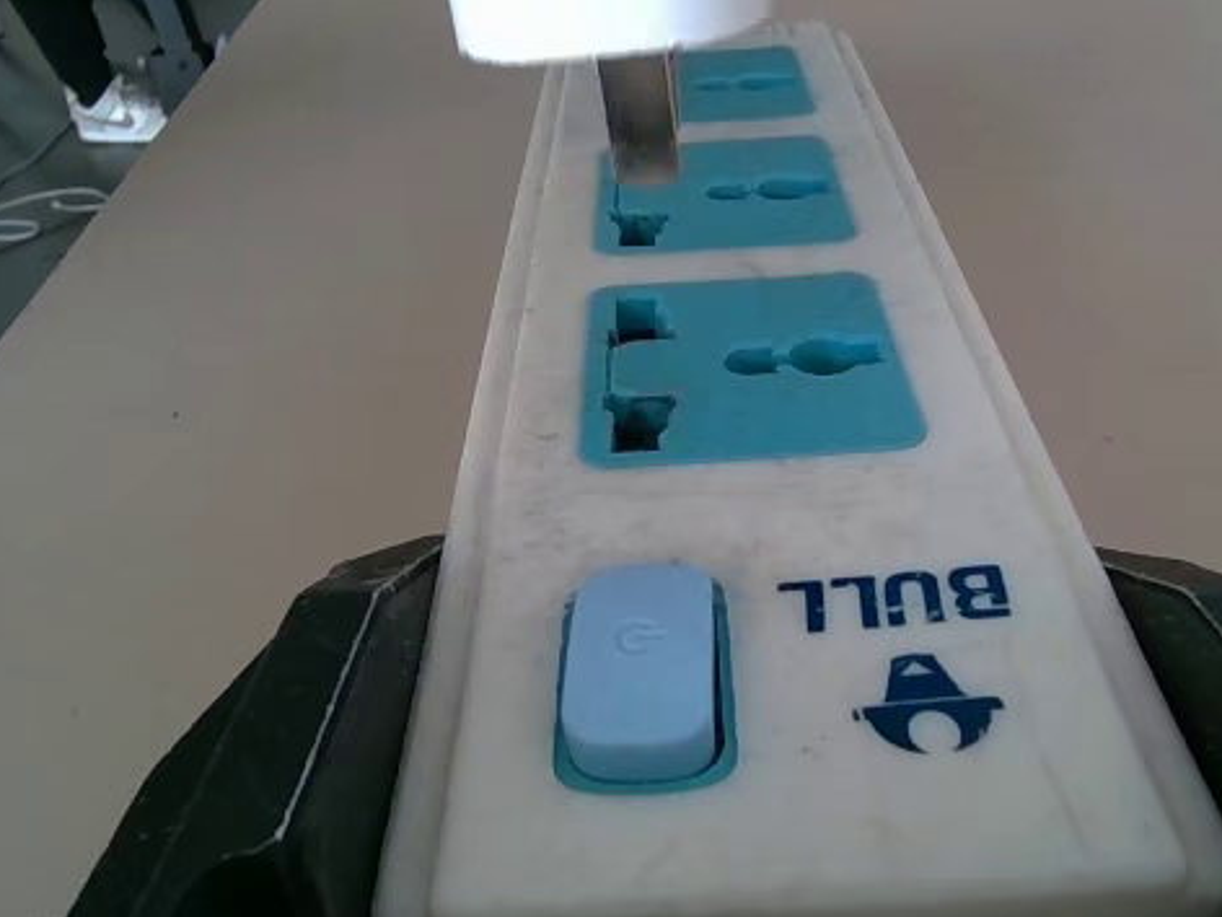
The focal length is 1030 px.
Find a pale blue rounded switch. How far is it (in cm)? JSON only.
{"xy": [640, 661], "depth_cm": 7.3}
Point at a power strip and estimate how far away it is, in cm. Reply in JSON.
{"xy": [749, 395], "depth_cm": 10.1}
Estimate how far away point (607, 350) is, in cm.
11.0
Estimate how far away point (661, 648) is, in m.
0.073
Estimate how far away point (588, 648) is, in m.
0.074
